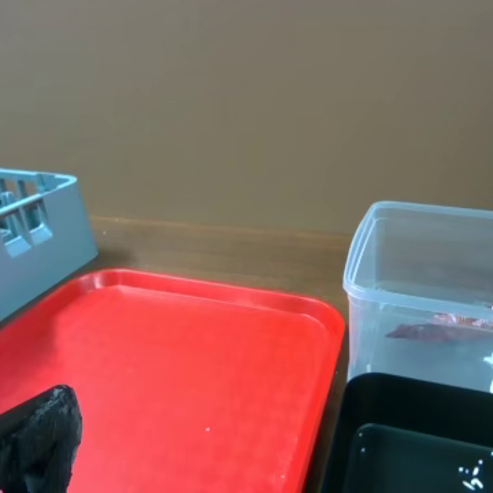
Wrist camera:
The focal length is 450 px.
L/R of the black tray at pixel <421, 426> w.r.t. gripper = Right.
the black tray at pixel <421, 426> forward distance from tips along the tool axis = 15.6 centimeters.
